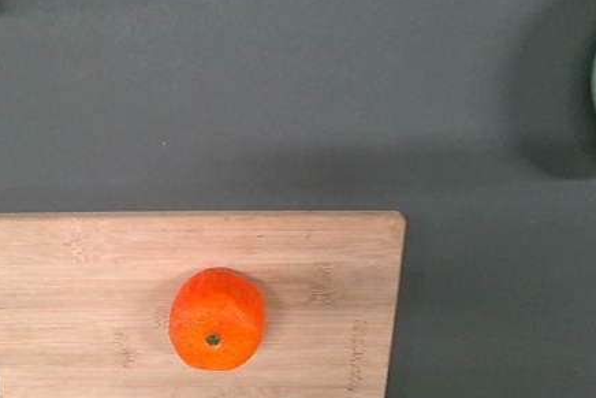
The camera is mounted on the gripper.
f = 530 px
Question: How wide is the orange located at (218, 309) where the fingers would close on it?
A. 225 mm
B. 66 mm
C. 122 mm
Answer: B

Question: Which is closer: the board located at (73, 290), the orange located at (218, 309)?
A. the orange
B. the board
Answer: A

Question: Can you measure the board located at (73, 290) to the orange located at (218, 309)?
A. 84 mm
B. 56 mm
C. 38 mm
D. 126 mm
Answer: D

